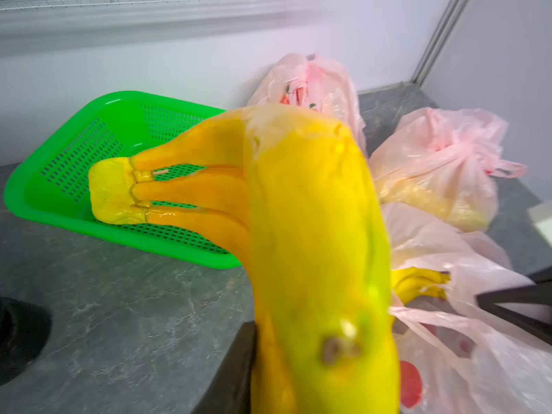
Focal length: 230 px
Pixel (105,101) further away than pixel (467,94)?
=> no
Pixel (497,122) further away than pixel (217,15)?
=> no
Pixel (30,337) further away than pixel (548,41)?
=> no
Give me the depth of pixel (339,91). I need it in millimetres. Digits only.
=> 433
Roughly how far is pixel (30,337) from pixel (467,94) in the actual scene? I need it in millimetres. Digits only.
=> 1017
